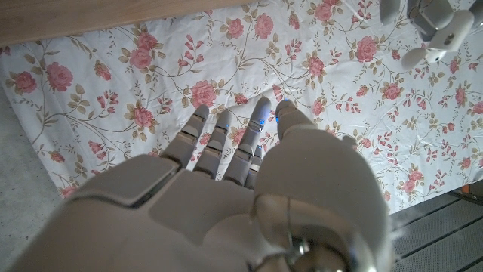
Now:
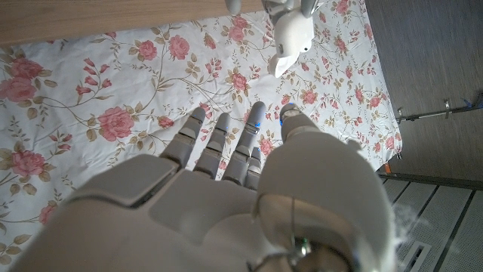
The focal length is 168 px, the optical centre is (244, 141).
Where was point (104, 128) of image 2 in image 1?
[194, 98]
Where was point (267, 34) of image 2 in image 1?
[358, 12]
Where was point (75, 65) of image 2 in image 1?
[179, 40]
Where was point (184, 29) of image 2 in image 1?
[271, 7]
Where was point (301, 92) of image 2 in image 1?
[383, 85]
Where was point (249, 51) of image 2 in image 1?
[333, 32]
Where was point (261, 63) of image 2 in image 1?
[344, 47]
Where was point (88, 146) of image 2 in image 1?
[182, 111]
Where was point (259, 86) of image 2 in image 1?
[335, 73]
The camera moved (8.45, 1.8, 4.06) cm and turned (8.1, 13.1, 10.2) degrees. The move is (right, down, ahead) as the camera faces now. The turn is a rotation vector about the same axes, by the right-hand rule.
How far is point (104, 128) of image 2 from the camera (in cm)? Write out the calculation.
Same point in image 1: (194, 98)
Lens distortion: small
Corrected for the turn = (194, 98) rotated by (-8.1, -13.1, -10.2) degrees = (145, 133)
Shift in x = 145 - 104 = 41 px
Pixels from centre = 145 - 244 = -99 px
Depth = (focal length · move right - pixels from centre · move ahead) / shift = (168 · 8.45 - (-99) · 4.06) / 41 = (1419.6 - (-401.94)) / 41 = 1821.54 / 41 = 44.4 cm
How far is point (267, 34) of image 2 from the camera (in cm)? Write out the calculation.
Same point in image 1: (358, 12)
Lens distortion: small, but non-square pixels can throw off triangulation
Estimated depth ≈ 64.9 cm
